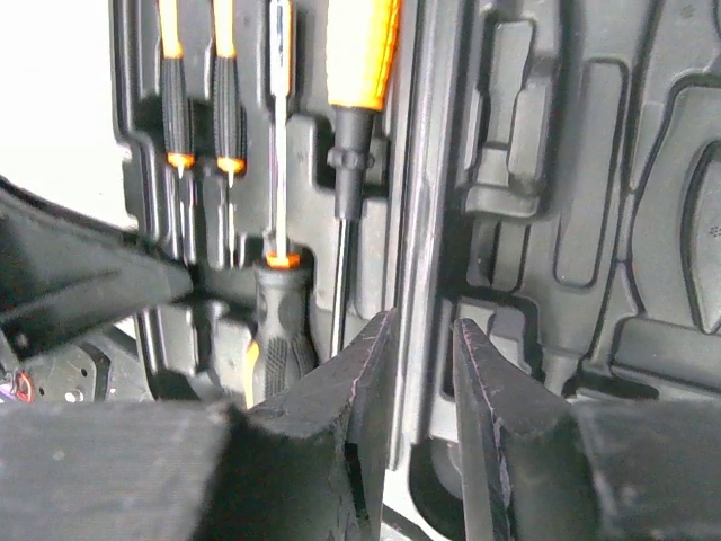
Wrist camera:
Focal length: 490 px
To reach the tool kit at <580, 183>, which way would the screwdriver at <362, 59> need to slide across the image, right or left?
Right
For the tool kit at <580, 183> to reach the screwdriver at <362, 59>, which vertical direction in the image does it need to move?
Up
